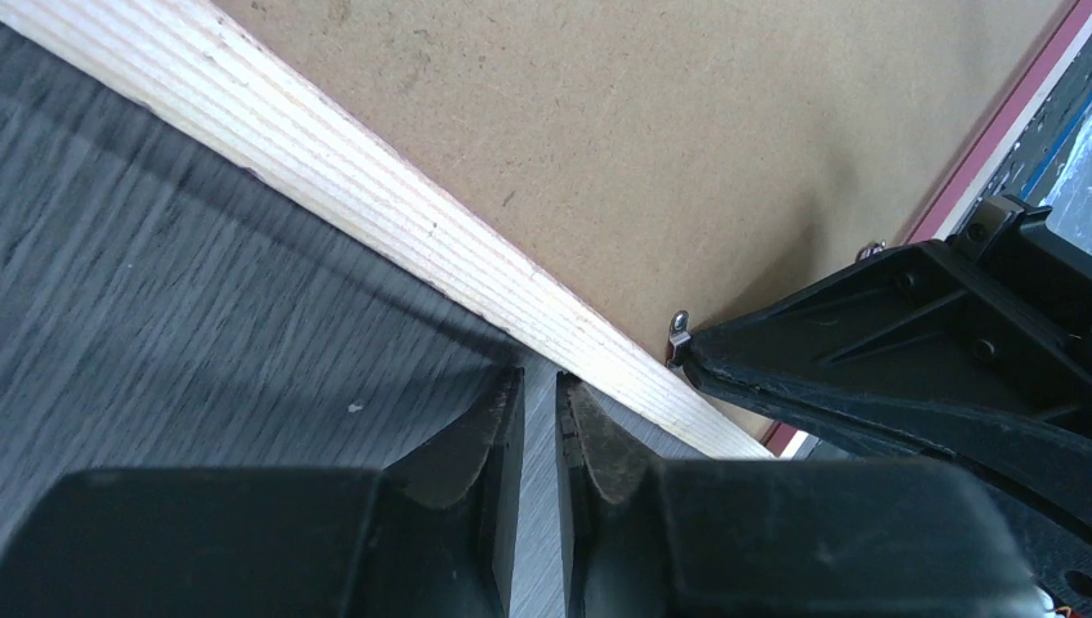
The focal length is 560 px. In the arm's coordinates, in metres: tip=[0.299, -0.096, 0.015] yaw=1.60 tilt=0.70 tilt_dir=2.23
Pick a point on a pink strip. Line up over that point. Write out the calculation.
Pink strip: at (1048, 58)
Spot straight below the gripper: (524, 369)
Gap right in the image: about 0.302 m
Gap up in the image: about 0.070 m
Image right, in the arm's axes = (cos(yaw), sin(yaw)) = (cos(1.60), sin(1.60)) = (-0.029, 1.000)
Image up, in the arm's axes = (-sin(yaw), cos(yaw)) = (-1.000, -0.029)
Move = gap right * image right + gap up * image up = 0.302 * (-0.029, 1.000) + 0.070 * (-1.000, -0.029) = (-0.079, 0.300) m
New position = tip + move = (0.299, -0.096) + (-0.079, 0.300) = (0.220, 0.204) m
Distance to move = sqrt((-0.079)^2 + 0.300^2) = 0.310 m
Lined up to begin with (within 0.02 m)? 0.310 >= 0.02, so no
